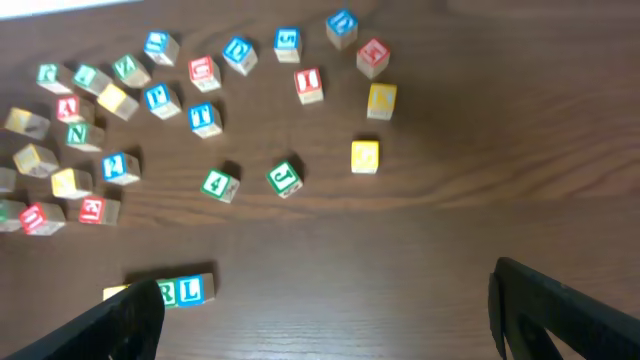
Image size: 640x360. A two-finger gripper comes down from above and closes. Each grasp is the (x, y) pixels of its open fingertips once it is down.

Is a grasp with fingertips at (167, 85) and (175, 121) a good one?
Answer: Yes

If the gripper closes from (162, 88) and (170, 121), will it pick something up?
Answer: Yes

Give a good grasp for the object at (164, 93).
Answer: [[145, 109], [188, 95]]

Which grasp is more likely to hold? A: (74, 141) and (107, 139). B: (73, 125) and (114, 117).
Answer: A

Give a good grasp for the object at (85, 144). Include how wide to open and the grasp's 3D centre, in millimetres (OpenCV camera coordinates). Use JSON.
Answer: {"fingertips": [[74, 150], [104, 148]], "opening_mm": 46, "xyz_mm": [-310, -39, 439]}

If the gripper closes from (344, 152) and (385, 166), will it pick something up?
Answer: Yes

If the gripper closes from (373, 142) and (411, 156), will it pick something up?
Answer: No

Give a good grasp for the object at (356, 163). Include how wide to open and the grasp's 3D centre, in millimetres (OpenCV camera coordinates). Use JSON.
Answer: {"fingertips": [[343, 160], [384, 161]], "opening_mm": 50, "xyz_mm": [57, -21, 394]}

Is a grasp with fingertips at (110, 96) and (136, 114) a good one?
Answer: Yes

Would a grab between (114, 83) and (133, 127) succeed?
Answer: Yes

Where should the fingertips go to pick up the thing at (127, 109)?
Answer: [[103, 111], [142, 93]]

